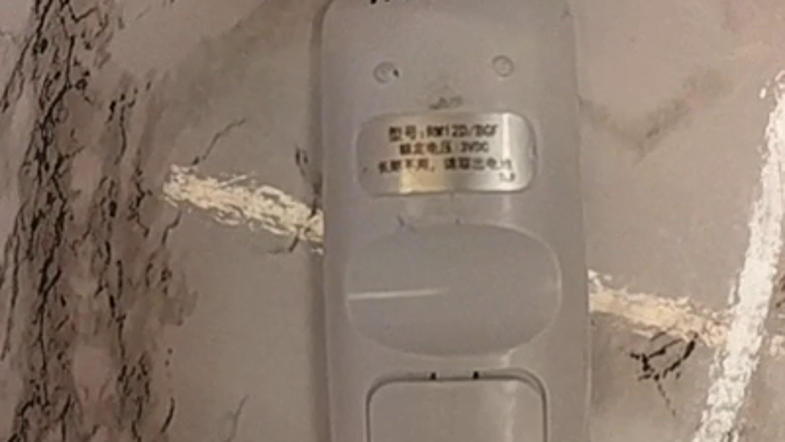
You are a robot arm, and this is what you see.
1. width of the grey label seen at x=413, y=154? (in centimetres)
The real width of the grey label seen at x=413, y=154 is roughly 1.2 centimetres.
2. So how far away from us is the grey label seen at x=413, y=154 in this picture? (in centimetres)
The camera is separated from the grey label seen at x=413, y=154 by 10.1 centimetres.
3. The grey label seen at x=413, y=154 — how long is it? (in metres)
The actual length of the grey label seen at x=413, y=154 is close to 0.027 metres.
